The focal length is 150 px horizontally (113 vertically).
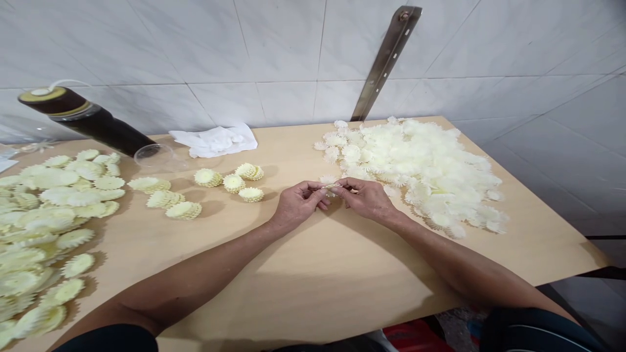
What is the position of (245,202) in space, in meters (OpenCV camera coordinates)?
(-0.140, 0.078, 0.340)

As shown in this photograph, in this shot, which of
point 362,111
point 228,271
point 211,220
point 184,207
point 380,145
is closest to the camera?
point 228,271

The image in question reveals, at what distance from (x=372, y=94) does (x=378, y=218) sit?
450mm

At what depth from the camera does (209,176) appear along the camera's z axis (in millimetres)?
324

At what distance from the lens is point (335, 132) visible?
1.526ft

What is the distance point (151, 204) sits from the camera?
28.9cm

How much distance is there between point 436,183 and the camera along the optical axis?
36.2cm

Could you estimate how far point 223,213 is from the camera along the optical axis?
32.6 centimetres

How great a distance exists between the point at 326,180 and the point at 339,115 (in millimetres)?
316

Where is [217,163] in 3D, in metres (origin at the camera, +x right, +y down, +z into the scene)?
(-0.233, -0.044, 0.395)

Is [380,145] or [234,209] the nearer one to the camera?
[234,209]

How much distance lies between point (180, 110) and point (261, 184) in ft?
1.11

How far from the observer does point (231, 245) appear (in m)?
0.24

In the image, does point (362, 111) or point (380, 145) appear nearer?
point (380, 145)

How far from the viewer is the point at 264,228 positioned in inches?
10.26

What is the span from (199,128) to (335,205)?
1.610 feet

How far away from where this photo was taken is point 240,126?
0.47 metres

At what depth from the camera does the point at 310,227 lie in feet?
1.04

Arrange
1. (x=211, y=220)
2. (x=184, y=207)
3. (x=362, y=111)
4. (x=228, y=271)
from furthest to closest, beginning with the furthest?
1. (x=362, y=111)
2. (x=211, y=220)
3. (x=184, y=207)
4. (x=228, y=271)

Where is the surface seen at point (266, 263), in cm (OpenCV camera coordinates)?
(-7.6, 20.8, 27.7)

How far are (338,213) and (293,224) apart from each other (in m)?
0.12

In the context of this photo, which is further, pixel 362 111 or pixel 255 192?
pixel 362 111

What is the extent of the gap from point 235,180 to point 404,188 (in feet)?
1.28
